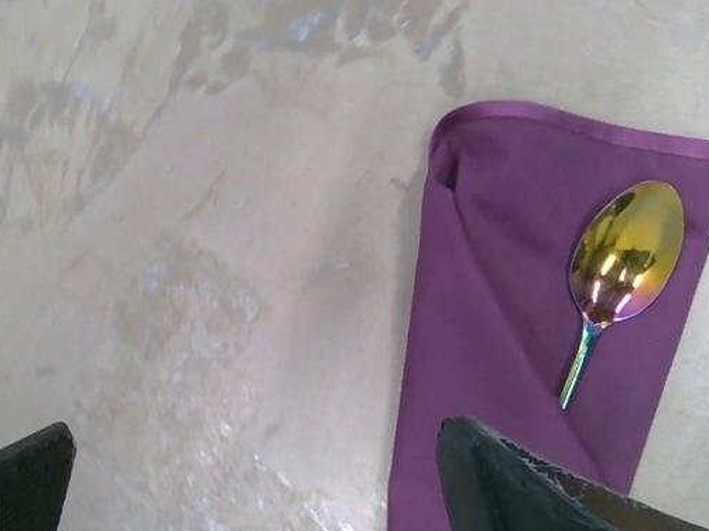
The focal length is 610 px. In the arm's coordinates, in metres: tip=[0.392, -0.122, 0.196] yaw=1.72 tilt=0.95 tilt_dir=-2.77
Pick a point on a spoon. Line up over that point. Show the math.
Spoon: pixel (629, 245)
Going straight down, the gripper lands at: (380, 409)
Error right in the image ≈ 0.118 m
Error up in the image ≈ 0.076 m
Image right, in the arm's axes = (cos(yaw), sin(yaw)) = (cos(1.72), sin(1.72)) = (-0.149, 0.989)
Image up, in the arm's axes = (-sin(yaw), cos(yaw)) = (-0.989, -0.149)
Move = error right · image right + error up · image up = 0.118 · (-0.149, 0.989) + 0.076 · (-0.989, -0.149) = (-0.093, 0.105) m
Target = tip + move = (0.392, -0.122) + (-0.093, 0.105) = (0.299, -0.017) m
Length of the move = √((-0.093)² + 0.105²) = 0.140 m
Already lined up (within 0.02 m)? 0.140 ≥ 0.02, so no
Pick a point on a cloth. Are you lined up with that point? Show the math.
Cloth: pixel (530, 164)
Going straight down, the gripper lands at: (380, 409)
Error right in the image ≈ 0.075 m
Error up in the image ≈ 0.114 m
Image right, in the arm's axes = (cos(yaw), sin(yaw)) = (cos(1.72), sin(1.72)) = (-0.149, 0.989)
Image up, in the arm's axes = (-sin(yaw), cos(yaw)) = (-0.989, -0.149)
Move = error right · image right + error up · image up = 0.075 · (-0.149, 0.989) + 0.114 · (-0.989, -0.149) = (-0.124, 0.057) m
Target = tip + move = (0.392, -0.122) + (-0.124, 0.057) = (0.268, -0.065) m
Length of the move = √((-0.124)² + 0.057²) = 0.136 m
Lined up (within 0.02 m)? 0.136 ≥ 0.02, so no
